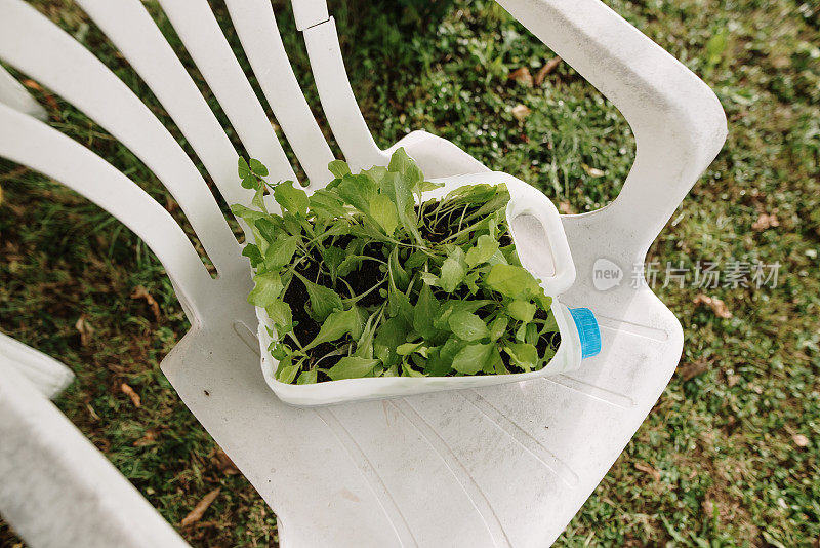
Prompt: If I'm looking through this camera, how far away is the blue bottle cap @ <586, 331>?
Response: Somewhere near 59.5 cm.

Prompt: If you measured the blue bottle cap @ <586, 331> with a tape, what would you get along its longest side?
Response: Around 3.8 cm long.

